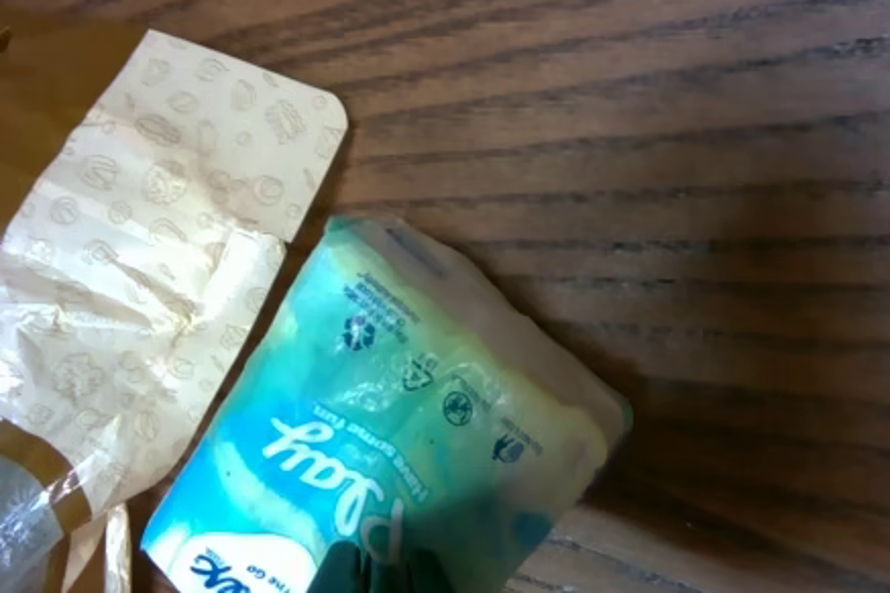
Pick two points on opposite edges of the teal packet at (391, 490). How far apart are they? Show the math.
Actual size ≈ 5.1 cm
Endpoints: (246, 367), (502, 584)
Size in the image = √((502 - 246)² + (584 - 367)²) = 336 px
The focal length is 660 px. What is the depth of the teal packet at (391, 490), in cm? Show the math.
Depth = focal length · actual size / size in the image = 660 · 5.1 / 336 = 10.0 cm
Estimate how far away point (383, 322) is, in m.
0.093
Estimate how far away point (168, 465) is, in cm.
13.3
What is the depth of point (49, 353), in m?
0.112
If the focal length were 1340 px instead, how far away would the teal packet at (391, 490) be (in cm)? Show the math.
Depth = focal length · actual size / size in the image = 1340 · 5.1 / 336 = 20.3 cm
